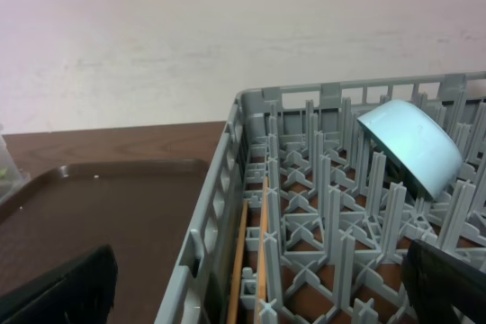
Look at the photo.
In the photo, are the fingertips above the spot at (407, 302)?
Yes.
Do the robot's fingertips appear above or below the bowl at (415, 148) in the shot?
The robot's fingertips appear below the bowl at (415, 148) in the shot.
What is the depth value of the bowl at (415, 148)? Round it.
Somewhere near 11 in.
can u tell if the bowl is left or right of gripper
Right!
